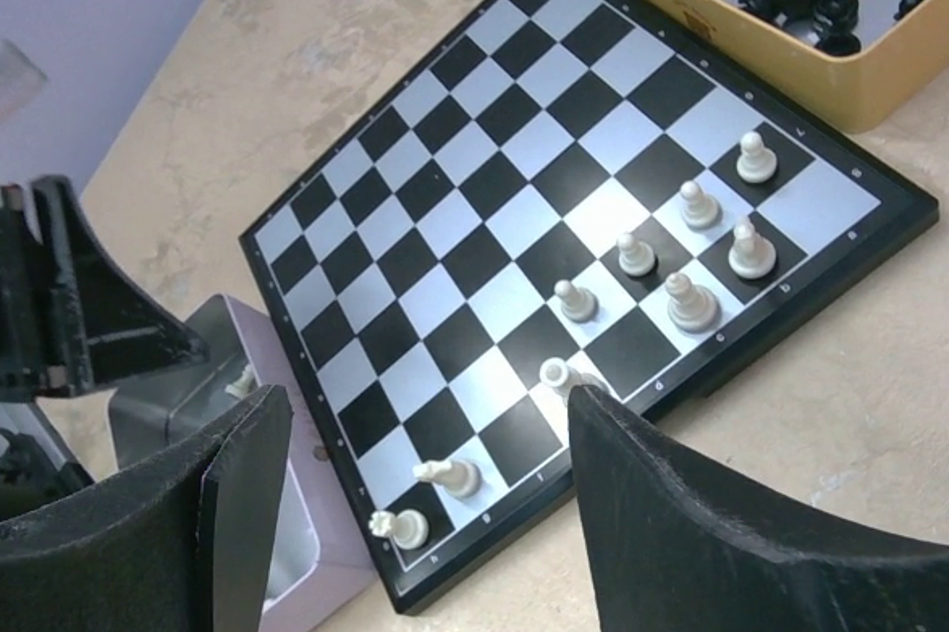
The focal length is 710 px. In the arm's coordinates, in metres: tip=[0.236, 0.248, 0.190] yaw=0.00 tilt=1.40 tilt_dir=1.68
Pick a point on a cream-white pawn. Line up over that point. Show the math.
Cream-white pawn: at (752, 257)
Going straight down, the gripper lands at: (655, 524)
Gap right in the picture: about 0.056 m
Gap up in the picture: about 0.096 m
Picture right, in the arm's axes = (cos(yaw), sin(yaw)) = (cos(0.00), sin(0.00)) = (1.000, 0.000)
Picture up, in the arm's axes = (-sin(yaw), cos(yaw)) = (0.000, 1.000)
Move = gap right * picture right + gap up * picture up = 0.056 * (1.000, 0.000) + 0.096 * (0.000, 1.000) = (0.056, 0.096) m
New position = tip + move = (0.236, 0.248) + (0.056, 0.096) = (0.292, 0.344) m
Distance to move = sqrt(0.056^2 + 0.096^2) = 0.111 m
Lined up already (within 0.02 m)? 0.111 >= 0.02, so no
